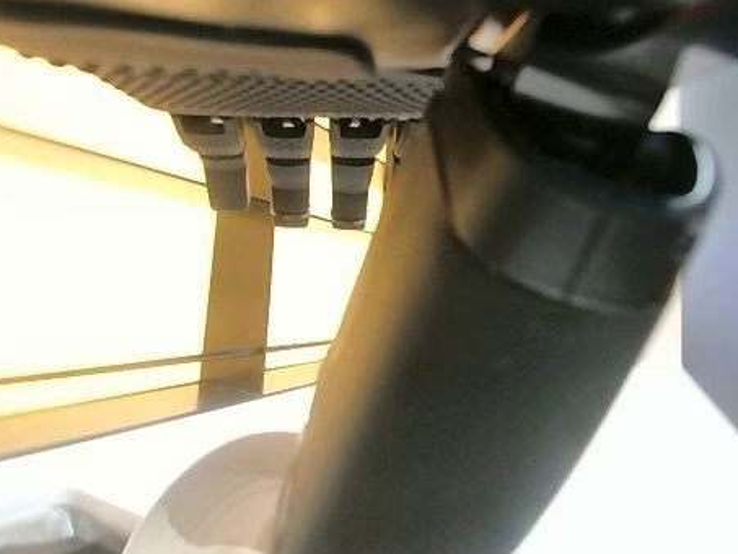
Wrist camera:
Now find how far the spot at <287, 549> is from the spot at <458, 494>. Use millimeters. A rough figure will do.
Answer:
36
Now find how far the spot at <543, 458> is from the spot at <158, 100>. Use millimeters. A rough figure will do.
Answer:
76
Now find how far the spot at <103, 2> is from the spot at <354, 74>. Use millimeters. A rough figure will do.
Answer:
30
